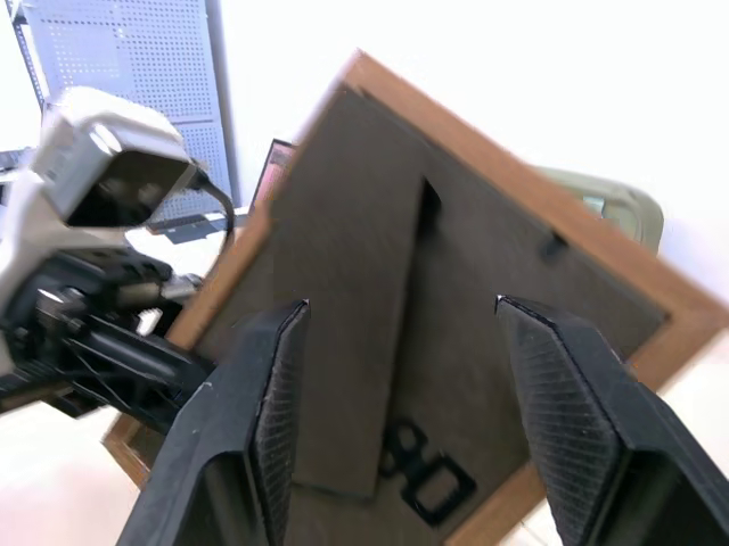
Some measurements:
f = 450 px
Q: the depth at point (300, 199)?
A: About 13.0 centimeters.
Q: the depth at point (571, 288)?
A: About 10.7 centimeters.
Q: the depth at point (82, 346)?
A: About 13.6 centimeters.
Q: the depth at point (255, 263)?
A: About 13.6 centimeters.
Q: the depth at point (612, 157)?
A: About 55.4 centimeters.
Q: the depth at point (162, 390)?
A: About 13.3 centimeters.
